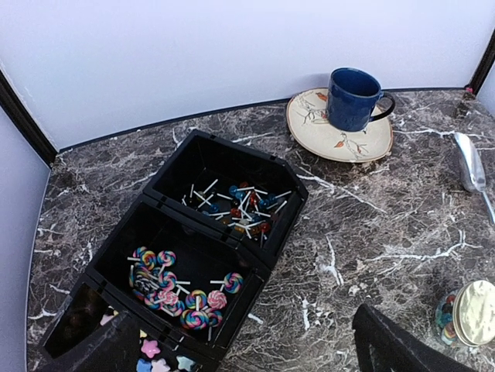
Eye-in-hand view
Question: How far from the camera would you say the pale plate near 310,127 is?
Answer: About 455 millimetres.

Question: Let me know the length of the black tray near 205,158.
Answer: About 183 millimetres.

Question: Camera distance of the black tray near 205,158?
Answer: About 397 millimetres.

Question: Give me the direct distance from the blue mug near 346,81 to the metal scoop near 472,180.
Answer: About 288 millimetres.

Question: How long would a straight line from the pale plate near 310,127 to the black tray near 205,158 be?
Answer: About 197 millimetres.

